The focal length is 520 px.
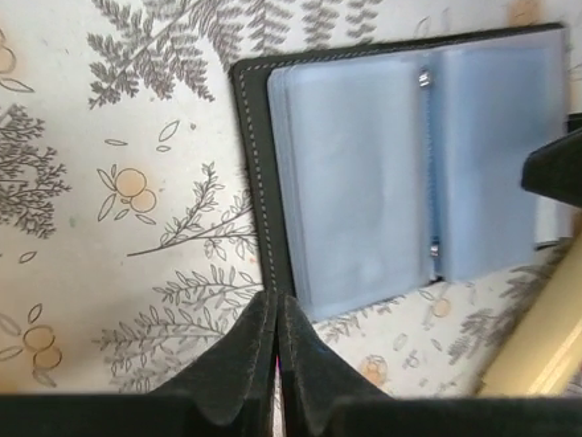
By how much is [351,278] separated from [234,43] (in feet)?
0.321

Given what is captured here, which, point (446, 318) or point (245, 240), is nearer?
point (245, 240)

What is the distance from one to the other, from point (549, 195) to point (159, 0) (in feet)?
0.492

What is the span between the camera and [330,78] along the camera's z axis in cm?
18.6

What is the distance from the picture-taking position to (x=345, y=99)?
0.624ft

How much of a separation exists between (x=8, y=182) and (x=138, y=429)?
15.3cm

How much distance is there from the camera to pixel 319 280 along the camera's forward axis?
0.655 feet

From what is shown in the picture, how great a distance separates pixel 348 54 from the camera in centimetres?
19.6

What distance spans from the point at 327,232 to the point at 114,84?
0.297 feet

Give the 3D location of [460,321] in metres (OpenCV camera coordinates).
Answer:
(0.081, 0.049, 0.247)

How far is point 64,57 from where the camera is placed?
16.2 centimetres

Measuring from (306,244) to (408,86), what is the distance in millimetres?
72

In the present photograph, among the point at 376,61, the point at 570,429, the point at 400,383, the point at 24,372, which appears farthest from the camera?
the point at 400,383

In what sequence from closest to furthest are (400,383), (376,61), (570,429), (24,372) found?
(570,429) < (24,372) < (376,61) < (400,383)

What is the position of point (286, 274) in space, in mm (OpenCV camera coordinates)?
(-2, 22, 199)

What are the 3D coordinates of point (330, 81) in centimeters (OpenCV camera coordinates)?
(1.4, -4.8, 18.6)

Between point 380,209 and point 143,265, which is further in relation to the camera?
point 380,209

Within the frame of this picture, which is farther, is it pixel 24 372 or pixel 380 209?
pixel 380 209

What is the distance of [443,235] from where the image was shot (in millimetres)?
221

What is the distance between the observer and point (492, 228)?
0.752 feet

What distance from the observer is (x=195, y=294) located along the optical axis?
7.55 inches

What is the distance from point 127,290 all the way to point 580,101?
0.741 ft

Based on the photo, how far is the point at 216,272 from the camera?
0.635ft
